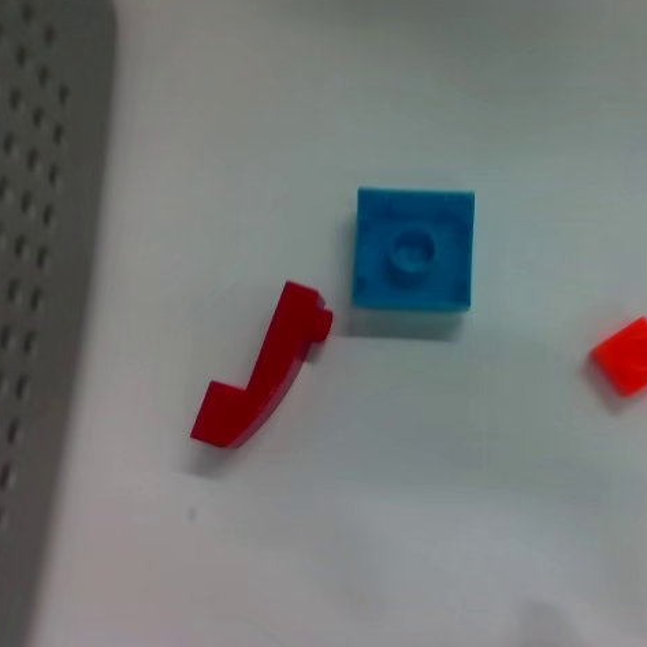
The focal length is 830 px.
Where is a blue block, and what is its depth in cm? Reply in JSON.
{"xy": [415, 235], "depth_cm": 22.2}
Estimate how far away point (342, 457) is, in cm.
22.3
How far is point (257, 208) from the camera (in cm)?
23.5
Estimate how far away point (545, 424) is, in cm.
22.3
